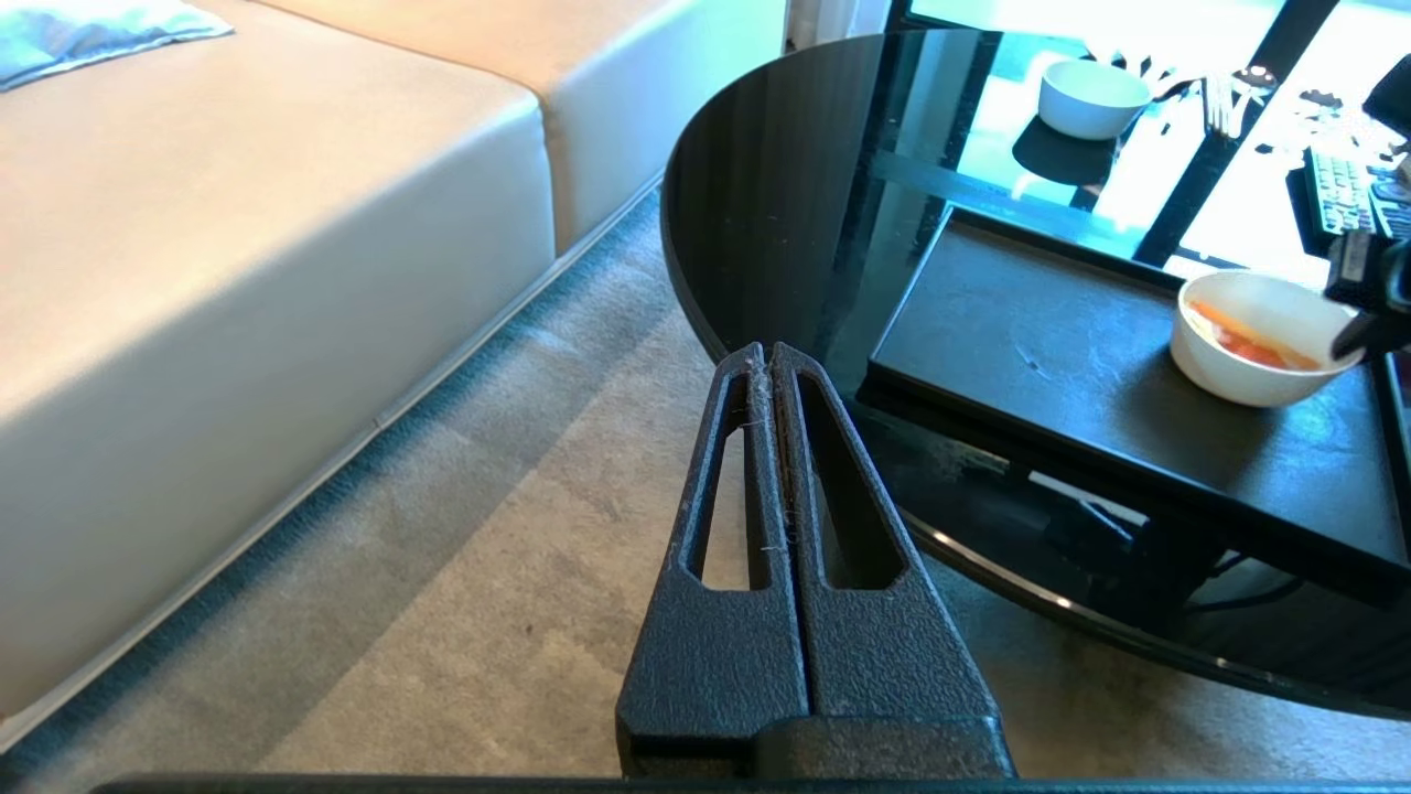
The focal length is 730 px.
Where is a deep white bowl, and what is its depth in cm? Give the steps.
Position in the image: (1095, 95)
Edge pixels: (1039, 90), (1141, 110)
Apparent size = sqrt((1141 - 1039)^2 + (110 - 90)^2) = 104 px
True size ≈ 10.9 cm
Depth = focal length * true size / apparent size = 730 * 10.9 / 104 = 76.5 cm
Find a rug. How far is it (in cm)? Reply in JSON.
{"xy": [404, 643], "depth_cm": 83.4}
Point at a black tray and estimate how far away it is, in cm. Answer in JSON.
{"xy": [1021, 356], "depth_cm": 55.8}
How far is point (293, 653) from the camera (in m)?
0.819
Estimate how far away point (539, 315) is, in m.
1.222
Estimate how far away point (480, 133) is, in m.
0.838
